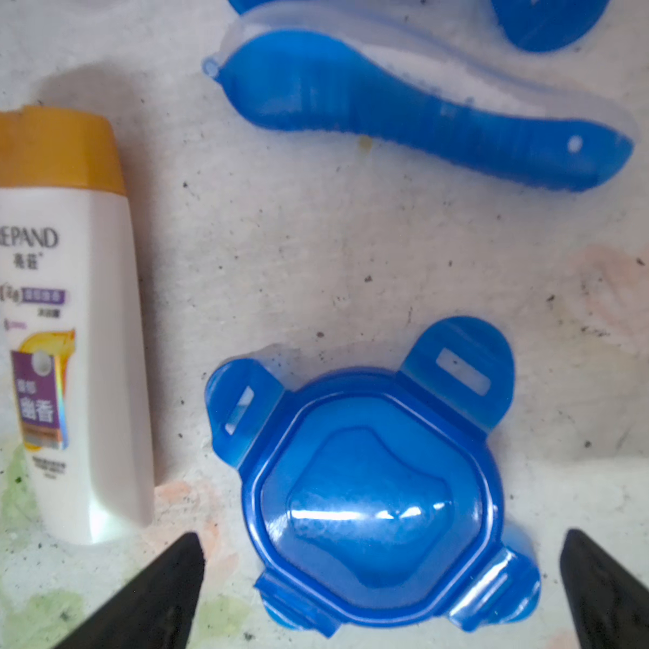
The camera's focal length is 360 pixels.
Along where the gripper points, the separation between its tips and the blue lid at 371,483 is 2.3 centimeters.
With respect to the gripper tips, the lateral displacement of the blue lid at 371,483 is 0.3 centimeters left.
